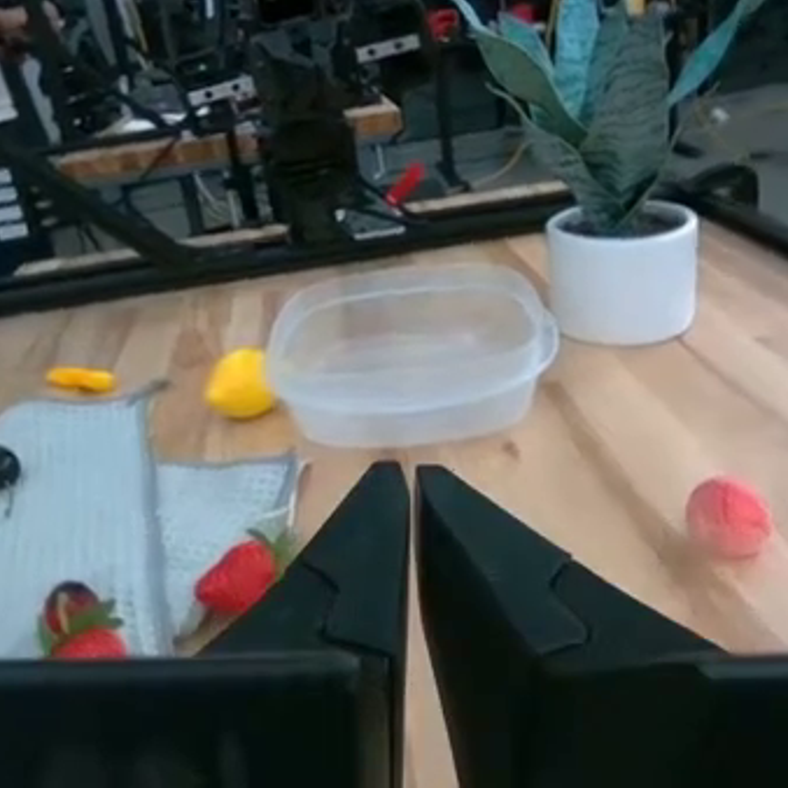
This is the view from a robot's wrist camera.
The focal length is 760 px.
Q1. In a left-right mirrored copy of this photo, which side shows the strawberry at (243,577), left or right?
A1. Right

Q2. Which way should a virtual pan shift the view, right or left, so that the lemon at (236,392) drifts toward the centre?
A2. Left

